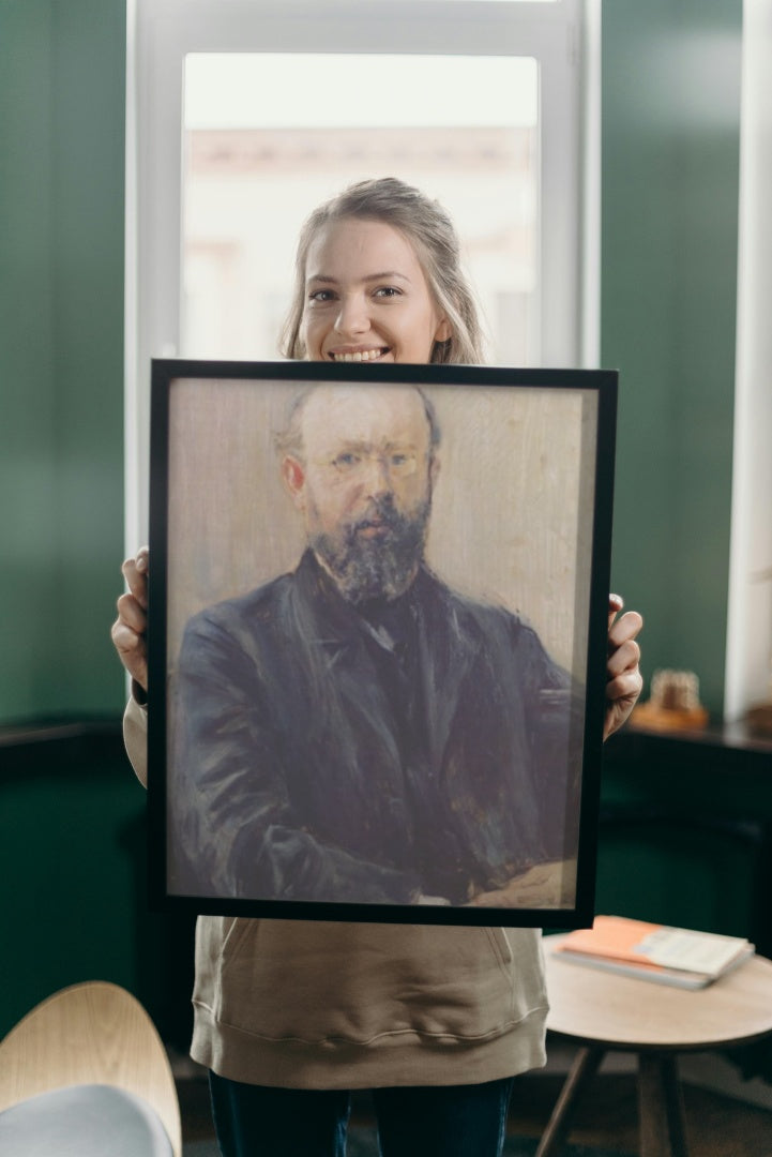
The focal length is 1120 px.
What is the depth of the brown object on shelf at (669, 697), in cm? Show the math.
Edges: (632, 715), (707, 715)
Real span ≈ 17.3 cm
Span in the image = 707 - 632 = 75 px
Depth = focal length · real span / span in the image = 1120 · 17.3 / 75 = 258.3 cm
